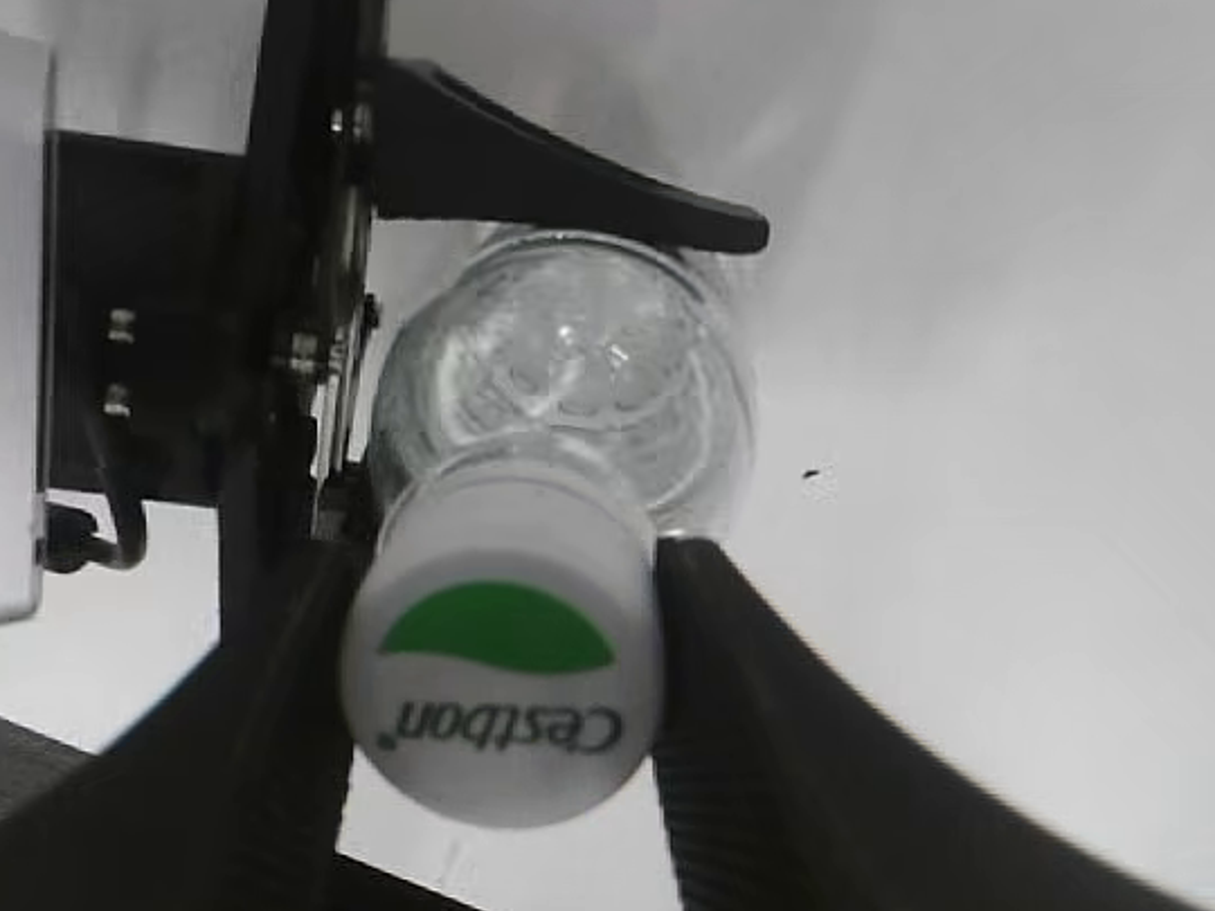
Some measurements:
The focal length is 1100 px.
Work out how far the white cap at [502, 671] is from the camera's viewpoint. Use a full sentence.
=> Looking through the camera, the white cap at [502, 671] is about 10.1 centimeters away.
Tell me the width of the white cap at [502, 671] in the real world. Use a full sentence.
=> To fit around the white cap at [502, 671], the fingers should spread 2.9 centimeters.
